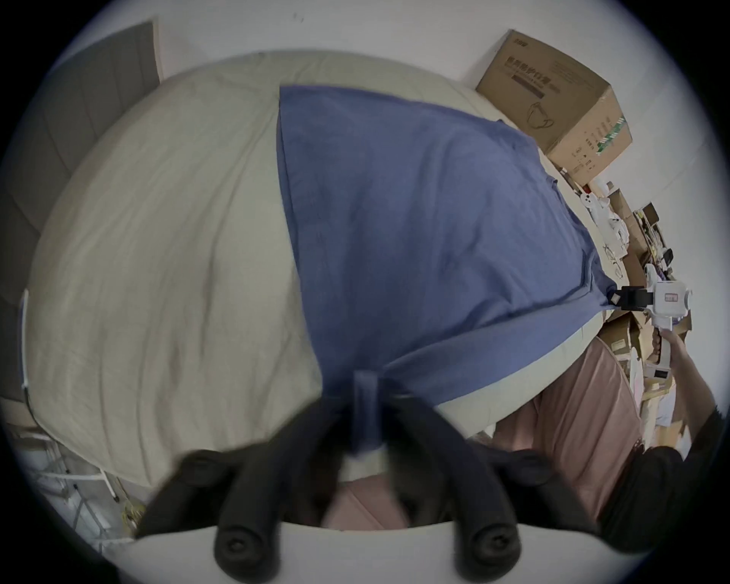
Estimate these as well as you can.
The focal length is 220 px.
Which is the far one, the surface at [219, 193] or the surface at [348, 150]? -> The surface at [348, 150] lies farther out.
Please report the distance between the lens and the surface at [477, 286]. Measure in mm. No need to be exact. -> That's 182 millimeters.
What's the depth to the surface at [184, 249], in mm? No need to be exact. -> 128 millimeters.
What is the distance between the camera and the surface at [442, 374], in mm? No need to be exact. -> Around 155 millimeters.
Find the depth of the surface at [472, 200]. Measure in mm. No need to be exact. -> I'd estimate 223 millimeters.
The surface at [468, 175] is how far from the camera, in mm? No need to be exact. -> Estimated at 242 millimeters.
